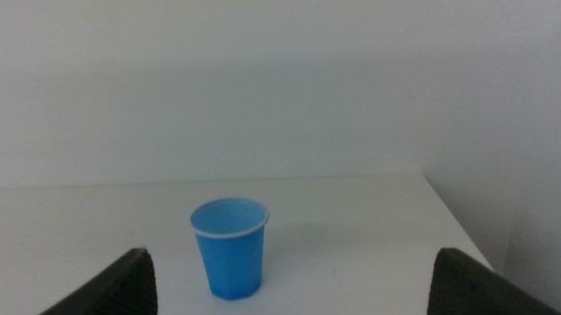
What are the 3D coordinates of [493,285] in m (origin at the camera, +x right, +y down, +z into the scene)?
(0.044, 0.026, 0.095)

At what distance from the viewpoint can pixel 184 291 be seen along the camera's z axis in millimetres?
420

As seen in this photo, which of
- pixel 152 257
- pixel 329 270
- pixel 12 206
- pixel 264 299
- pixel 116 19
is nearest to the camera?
pixel 264 299

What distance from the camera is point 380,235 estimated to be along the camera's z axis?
0.508 meters

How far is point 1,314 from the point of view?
15.53 inches

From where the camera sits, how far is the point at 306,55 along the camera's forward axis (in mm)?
593

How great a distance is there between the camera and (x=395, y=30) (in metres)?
0.586

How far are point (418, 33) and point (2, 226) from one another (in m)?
0.578

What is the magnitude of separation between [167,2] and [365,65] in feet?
0.866

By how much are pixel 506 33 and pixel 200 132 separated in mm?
418

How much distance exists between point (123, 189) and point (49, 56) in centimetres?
20.3

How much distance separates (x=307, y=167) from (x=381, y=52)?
185mm

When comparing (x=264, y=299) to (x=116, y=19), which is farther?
(x=116, y=19)

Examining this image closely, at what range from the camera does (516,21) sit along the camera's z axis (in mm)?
588

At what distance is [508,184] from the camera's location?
2.203ft

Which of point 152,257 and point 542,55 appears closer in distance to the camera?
point 152,257

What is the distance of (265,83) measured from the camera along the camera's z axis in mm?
604

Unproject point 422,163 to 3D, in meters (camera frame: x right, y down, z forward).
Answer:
(0.202, 0.009, 0.656)

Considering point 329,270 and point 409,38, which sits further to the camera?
point 409,38

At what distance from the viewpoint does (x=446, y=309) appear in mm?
110

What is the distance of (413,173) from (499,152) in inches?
4.74

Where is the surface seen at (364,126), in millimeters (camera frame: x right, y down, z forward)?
(116, -43, 632)

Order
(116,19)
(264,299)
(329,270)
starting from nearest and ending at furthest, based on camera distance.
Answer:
(264,299)
(329,270)
(116,19)
